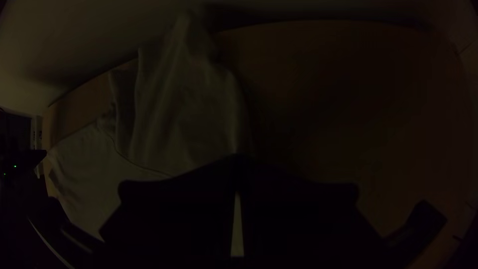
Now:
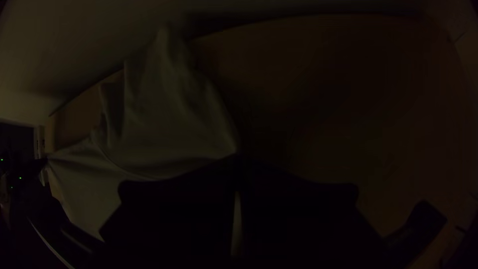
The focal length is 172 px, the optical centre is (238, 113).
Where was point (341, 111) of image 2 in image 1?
[374, 114]
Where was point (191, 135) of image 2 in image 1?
[230, 132]
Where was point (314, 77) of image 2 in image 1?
[352, 80]
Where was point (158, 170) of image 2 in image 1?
[184, 170]
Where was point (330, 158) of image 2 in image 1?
[364, 158]
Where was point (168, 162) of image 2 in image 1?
[198, 162]
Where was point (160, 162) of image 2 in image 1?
[187, 162]
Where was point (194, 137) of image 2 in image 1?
[235, 135]
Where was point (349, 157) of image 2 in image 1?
[379, 158]
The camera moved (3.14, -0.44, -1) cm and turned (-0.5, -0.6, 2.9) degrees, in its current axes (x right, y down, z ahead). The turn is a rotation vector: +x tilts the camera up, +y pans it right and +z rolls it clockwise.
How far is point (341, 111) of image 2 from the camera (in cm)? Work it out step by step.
Match in image 1: (374, 114)
Lens distortion: too large to triangulate
Depth: about 11.4 cm
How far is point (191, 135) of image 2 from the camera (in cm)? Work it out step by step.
Match in image 1: (230, 132)
Lens distortion: small
Without the rotation = (230, 132) rotated by (0.5, 0.6, -2.9) degrees = (233, 131)
Parallax in x = 233 - 191 = 42 px
Pixels from centre = 233 - 238 = -5 px
Depth = (focal length * move right - pixels from centre * move ahead) / parallax = (172 * 3.14 - (-5) * (-1)) / 42 = (540.08 - 5) / 42 = 535.08 / 42 = 12.7 cm
